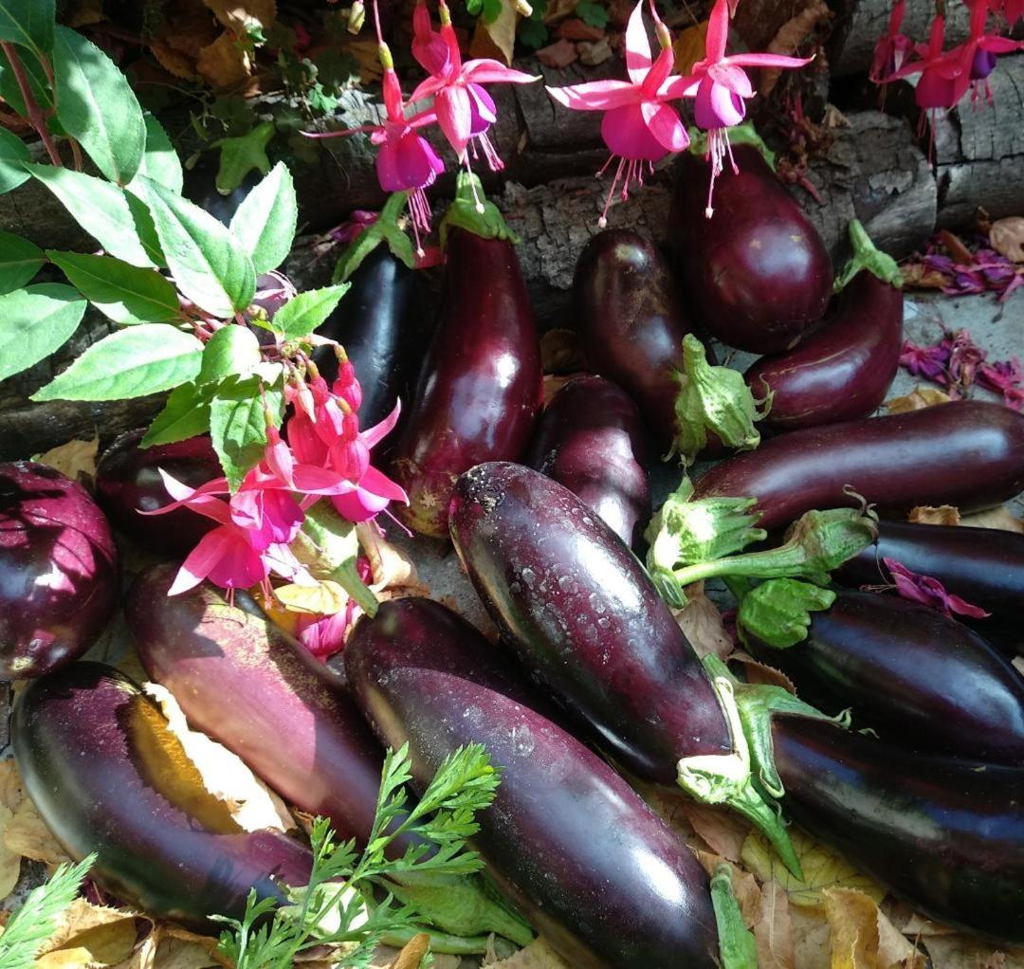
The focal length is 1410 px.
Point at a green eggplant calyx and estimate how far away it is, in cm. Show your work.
Location: (735, 780)
Opposite edges: (713, 676), (796, 877)
Span in pixels = √((796 - 713)² + (877 - 676)²) = 217 px
Actual span ≈ 9.2 cm
Distance = focal length × actual span / span in pixels = 1410 × 9.2 / 217 = 59.8 cm
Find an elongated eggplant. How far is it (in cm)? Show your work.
Location: (469, 376)
Opposite edges: (435, 536), (500, 216)
Span in pixels = √((500 - 435)² + (536 - 216)²) = 327 px
Actual span ≈ 16.7 cm
Distance = focal length × actual span / span in pixels = 1410 × 16.7 / 327 = 72.0 cm
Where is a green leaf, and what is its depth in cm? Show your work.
Location: (128, 366)
Opposite edges: (32, 396), (202, 345)
Span in pixels = √((202 - 32)² + (396 - 345)²) = 177 px
Actual span ≈ 6.4 cm
Distance = focal length × actual span / span in pixels = 1410 × 6.4 / 177 = 51.0 cm
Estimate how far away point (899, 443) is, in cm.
70.6
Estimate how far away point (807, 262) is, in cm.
71.9
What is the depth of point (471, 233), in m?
0.756
